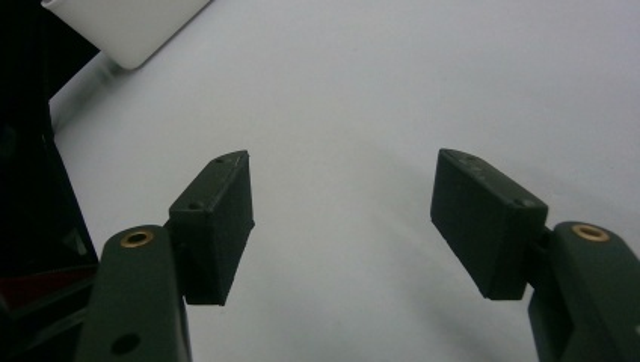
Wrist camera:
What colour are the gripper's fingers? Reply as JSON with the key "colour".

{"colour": "black"}

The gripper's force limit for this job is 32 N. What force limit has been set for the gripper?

The gripper's force limit is 32 N.

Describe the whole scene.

Two dark gripper fingers reach in from the bottom corners over a plain, pale surface, with nothing held between them. Part of a light object with a rounded corner shows at the top left, and a dark area runs down the left edge.

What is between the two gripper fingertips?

Nothing, just empty space

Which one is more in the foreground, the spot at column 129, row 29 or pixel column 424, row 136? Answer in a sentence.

It's pixel column 424, row 136.

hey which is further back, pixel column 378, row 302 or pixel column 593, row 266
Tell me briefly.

Looks like pixel column 378, row 302.

